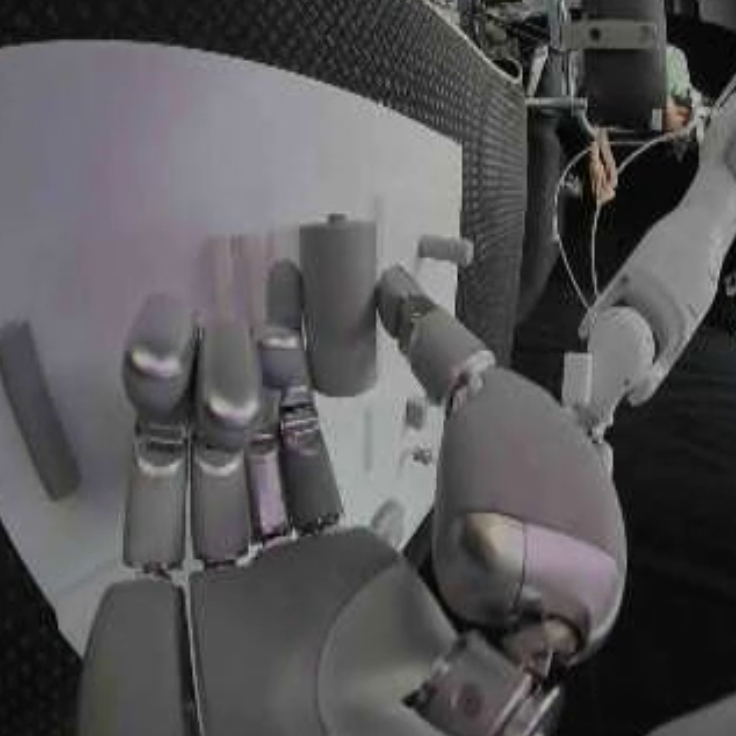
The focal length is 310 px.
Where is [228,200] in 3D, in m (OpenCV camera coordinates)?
(-0.059, -0.057, 0.117)

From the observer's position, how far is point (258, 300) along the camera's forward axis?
0.460 feet

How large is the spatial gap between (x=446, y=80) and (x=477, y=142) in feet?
0.314

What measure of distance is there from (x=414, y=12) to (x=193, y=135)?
8.37 inches

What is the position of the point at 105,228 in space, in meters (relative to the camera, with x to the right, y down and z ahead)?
(-0.092, -0.039, 0.081)

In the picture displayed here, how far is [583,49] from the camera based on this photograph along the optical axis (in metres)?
0.753

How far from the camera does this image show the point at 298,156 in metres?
0.139

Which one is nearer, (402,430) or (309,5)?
(309,5)

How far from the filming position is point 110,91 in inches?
2.67

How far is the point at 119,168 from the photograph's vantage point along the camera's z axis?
3.11 inches

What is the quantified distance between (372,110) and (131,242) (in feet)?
0.512

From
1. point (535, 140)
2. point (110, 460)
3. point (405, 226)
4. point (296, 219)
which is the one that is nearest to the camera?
point (110, 460)

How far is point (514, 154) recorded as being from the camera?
1.513ft

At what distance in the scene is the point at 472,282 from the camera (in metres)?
0.382

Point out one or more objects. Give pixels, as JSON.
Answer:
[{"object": "grey bar", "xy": [38, 407]}]

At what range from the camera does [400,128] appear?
19.8cm

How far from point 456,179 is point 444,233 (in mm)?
52

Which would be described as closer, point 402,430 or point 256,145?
point 256,145
